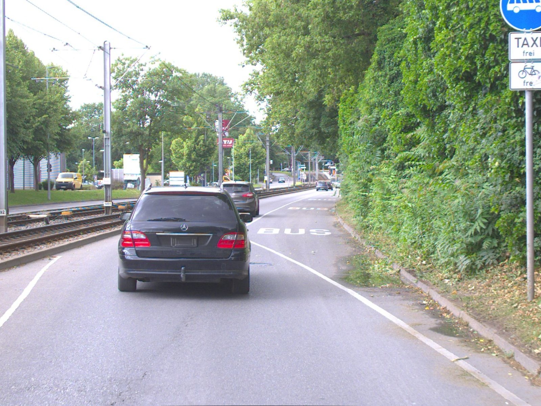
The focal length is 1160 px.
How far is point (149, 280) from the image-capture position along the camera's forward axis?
47.7ft

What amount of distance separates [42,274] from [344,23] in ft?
59.6

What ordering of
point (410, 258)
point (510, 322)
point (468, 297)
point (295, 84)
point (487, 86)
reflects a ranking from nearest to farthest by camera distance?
point (510, 322), point (468, 297), point (487, 86), point (410, 258), point (295, 84)

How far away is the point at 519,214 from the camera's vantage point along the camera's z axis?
1446 cm

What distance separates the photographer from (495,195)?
15647 mm

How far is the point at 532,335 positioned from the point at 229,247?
15.8ft

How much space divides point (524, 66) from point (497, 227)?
3470 mm

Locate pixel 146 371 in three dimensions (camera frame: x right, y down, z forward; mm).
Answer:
(-1012, 1364, 9422)

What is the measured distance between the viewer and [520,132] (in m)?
13.7

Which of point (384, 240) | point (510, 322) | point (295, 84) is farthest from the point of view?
point (295, 84)

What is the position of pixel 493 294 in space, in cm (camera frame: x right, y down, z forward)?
(271, 110, 1411)

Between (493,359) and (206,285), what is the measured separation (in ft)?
16.9

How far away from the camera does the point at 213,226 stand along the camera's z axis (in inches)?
567

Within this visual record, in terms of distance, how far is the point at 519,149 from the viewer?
13.9 m

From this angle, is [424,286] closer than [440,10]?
No

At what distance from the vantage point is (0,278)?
17215 millimetres

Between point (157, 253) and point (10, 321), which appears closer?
point (10, 321)

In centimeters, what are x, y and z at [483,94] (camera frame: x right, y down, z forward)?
(275, -140, 1507)

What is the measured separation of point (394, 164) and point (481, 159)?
11.2 metres

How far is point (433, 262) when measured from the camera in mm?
18458

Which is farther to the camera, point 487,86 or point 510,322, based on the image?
point 487,86

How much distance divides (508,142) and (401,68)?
1164cm

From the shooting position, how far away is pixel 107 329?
1182 cm
